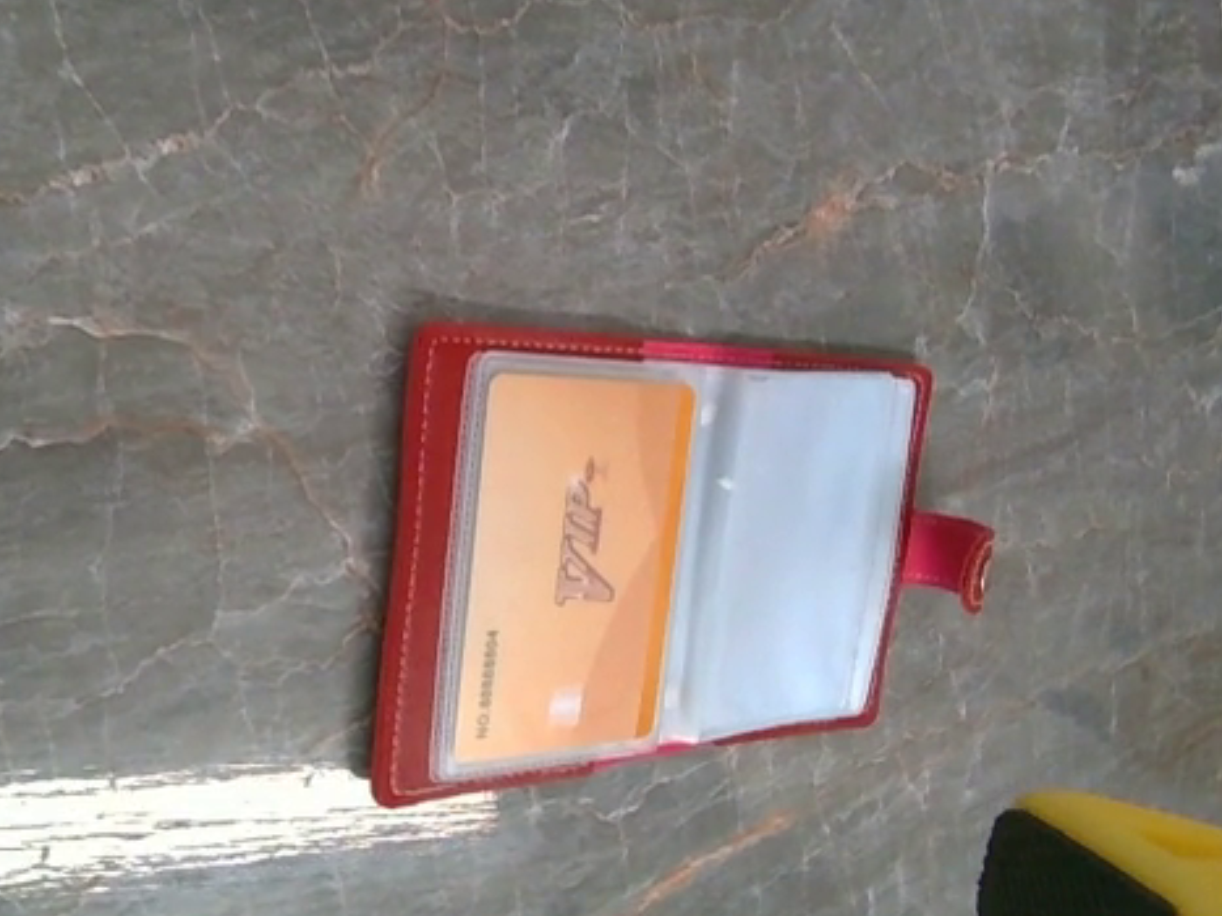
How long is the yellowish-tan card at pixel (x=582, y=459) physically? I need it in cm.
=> Tip to tip, the yellowish-tan card at pixel (x=582, y=459) measures about 8.8 centimetres.
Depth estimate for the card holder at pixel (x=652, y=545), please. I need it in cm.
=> The depth at the card holder at pixel (x=652, y=545) is 23.9 centimetres.
